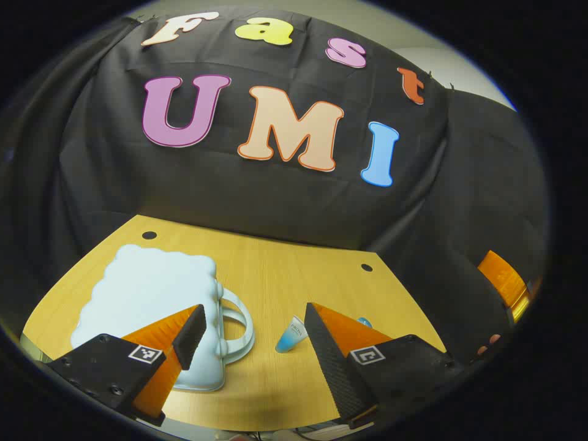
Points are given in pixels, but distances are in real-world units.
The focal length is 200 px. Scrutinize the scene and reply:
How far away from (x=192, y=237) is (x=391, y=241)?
790 millimetres

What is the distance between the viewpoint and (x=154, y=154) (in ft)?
1.600

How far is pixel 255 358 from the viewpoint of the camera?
27.4cm

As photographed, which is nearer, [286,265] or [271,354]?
[271,354]

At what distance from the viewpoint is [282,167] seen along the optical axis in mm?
586

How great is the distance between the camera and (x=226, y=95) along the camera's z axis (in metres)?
0.442

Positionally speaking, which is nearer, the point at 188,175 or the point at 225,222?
the point at 188,175

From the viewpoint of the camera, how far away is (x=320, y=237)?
744 millimetres

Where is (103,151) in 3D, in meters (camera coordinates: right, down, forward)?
(-0.689, -0.311, 0.423)

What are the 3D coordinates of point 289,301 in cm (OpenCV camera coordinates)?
(-0.5, 22.3, 44.0)

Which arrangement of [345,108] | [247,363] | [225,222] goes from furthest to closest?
[225,222] > [345,108] > [247,363]

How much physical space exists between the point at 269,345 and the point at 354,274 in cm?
41.0

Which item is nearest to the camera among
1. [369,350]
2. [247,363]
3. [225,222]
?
[369,350]

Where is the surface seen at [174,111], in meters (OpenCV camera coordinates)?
(-0.343, -0.391, 0.431)

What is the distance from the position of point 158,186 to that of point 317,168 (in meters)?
0.544

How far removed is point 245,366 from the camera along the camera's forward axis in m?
0.250

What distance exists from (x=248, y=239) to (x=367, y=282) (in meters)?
0.438

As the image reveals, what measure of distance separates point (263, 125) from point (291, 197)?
27.8cm

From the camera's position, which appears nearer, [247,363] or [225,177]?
[247,363]

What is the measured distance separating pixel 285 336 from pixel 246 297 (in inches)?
6.51

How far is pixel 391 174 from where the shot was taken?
66.1 cm

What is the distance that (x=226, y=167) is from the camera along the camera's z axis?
0.559 metres

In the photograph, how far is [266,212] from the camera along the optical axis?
0.660 m
